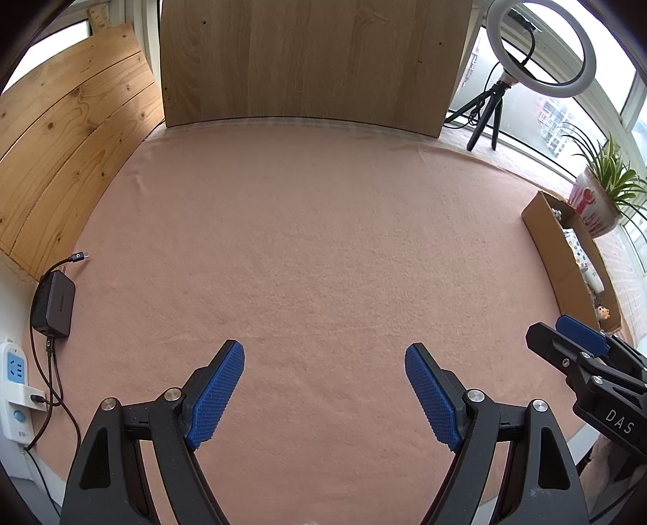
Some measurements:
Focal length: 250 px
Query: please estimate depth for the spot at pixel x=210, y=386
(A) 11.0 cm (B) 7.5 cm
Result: (B)
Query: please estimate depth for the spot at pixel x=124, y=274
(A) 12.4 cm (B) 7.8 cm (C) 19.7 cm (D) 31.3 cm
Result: (C)
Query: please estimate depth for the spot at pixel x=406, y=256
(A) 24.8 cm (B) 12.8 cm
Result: (A)
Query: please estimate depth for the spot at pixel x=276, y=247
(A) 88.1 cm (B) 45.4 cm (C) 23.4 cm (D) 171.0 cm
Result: (C)
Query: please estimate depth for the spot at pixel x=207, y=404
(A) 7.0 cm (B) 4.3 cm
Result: (A)
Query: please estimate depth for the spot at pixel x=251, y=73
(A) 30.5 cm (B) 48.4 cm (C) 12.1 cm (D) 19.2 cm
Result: (A)
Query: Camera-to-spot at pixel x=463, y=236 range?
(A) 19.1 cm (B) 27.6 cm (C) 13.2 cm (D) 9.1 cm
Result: (B)
